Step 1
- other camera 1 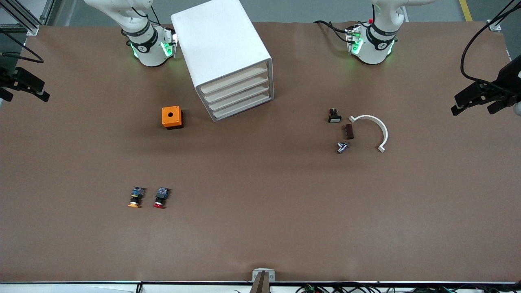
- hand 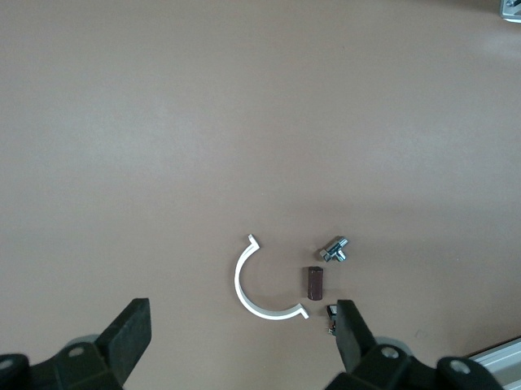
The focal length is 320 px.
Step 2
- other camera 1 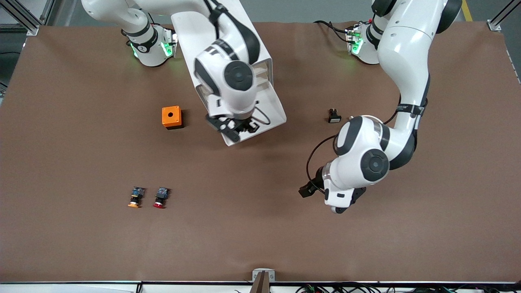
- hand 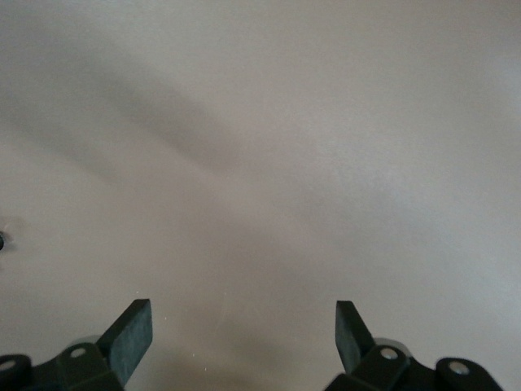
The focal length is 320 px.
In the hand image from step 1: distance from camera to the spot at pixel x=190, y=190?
612 millimetres.
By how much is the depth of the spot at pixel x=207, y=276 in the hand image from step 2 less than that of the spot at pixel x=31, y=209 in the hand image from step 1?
281 millimetres.
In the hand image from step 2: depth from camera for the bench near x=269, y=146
278 millimetres.
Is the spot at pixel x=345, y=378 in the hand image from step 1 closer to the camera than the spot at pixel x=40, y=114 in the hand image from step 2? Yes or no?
Yes.
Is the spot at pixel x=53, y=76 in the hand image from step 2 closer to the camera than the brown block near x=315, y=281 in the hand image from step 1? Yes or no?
Yes.
